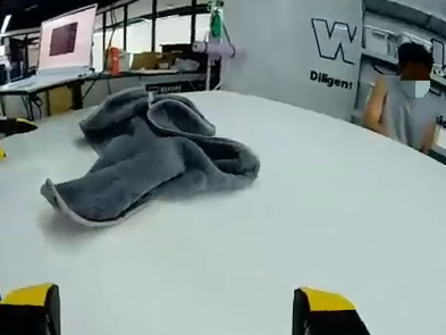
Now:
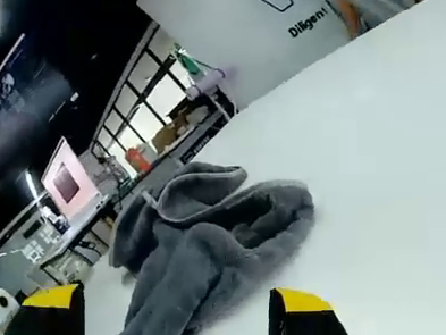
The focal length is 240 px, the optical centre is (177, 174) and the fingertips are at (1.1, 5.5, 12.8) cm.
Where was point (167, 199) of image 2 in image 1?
[157, 108]
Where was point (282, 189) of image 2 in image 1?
[248, 153]
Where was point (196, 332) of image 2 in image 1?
[152, 198]
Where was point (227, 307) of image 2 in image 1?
[183, 193]
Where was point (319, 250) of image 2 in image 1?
[248, 200]
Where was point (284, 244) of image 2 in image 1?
[233, 182]
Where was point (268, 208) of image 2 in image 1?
[234, 157]
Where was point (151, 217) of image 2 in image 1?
[136, 111]
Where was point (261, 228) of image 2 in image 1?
[221, 165]
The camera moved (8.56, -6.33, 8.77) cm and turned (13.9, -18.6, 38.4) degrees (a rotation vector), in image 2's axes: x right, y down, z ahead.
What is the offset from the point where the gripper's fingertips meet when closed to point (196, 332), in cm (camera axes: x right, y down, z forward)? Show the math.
In image 1: (152, 198)
Lens distortion: too large to triangulate
Depth by eye ≈ 17.9 cm
Right of the camera ≈ 1.7 cm
Down from the camera ≈ 14.0 cm
Offset = (right, down, depth) - fingertips = (1.7, 14.0, 17.9) - (1.1, 5.5, 12.8) = (0.6, 8.5, 5.1) cm
Would closing now pinch that exact spot? no
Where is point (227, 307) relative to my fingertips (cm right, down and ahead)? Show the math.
In image 1: (183, 193)
Lens distortion: too large to triangulate
Depth by eye ≈ 18.9 cm
Right of the camera ≈ 4.5 cm
Down from the camera ≈ 12.0 cm
Offset = (right, down, depth) - fingertips = (4.5, 12.0, 18.9) - (1.1, 5.5, 12.8) = (3.4, 6.5, 6.1) cm
Would closing now pinch that exact spot? no
